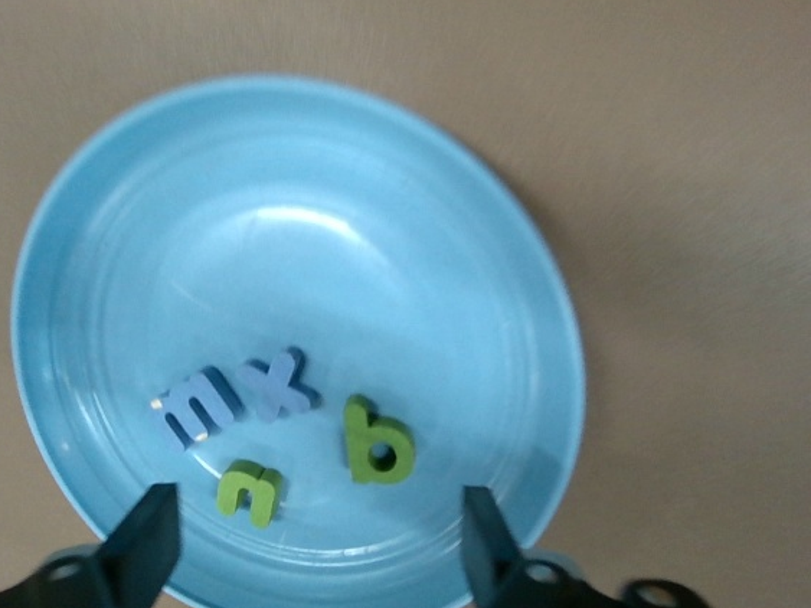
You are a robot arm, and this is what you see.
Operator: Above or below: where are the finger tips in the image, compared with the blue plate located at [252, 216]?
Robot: The finger tips appear below the blue plate located at [252, 216] in the image.
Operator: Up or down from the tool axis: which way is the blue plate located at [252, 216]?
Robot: It's up in the gripper's frame.
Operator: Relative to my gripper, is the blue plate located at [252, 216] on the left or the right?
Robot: My answer: left.
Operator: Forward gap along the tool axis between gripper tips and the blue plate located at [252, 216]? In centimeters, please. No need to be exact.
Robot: About 4 centimeters along the axis.
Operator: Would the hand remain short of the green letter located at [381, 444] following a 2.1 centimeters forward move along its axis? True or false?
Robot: true
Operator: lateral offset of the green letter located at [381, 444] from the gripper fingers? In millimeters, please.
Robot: 20 millimeters right, more or less.
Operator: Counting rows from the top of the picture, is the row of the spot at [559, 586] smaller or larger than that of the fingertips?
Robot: The row number is larger for the spot at [559, 586].
